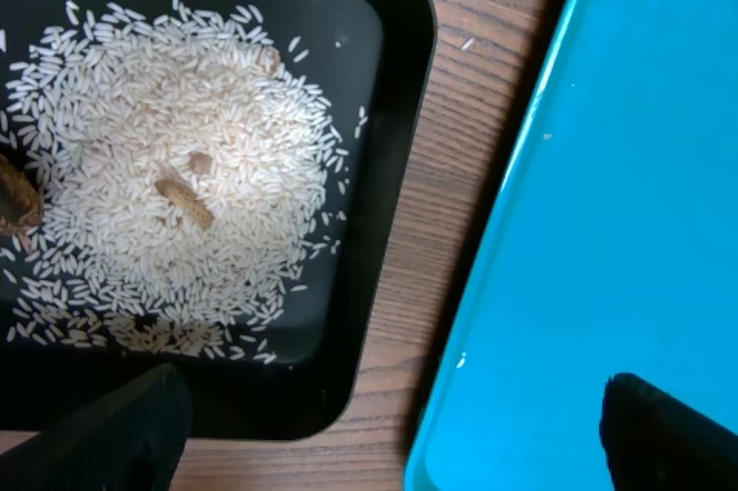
Horizontal alignment with the teal tray at (674, 168) requires moving which way, left or right?
1: left 2: right
-> 2
What is the forward (approach-axis) distance from the jaw tips to the teal tray at (674, 168)?
1: 17 cm 2: 8 cm 3: 79 cm 4: 36 cm
-> 1
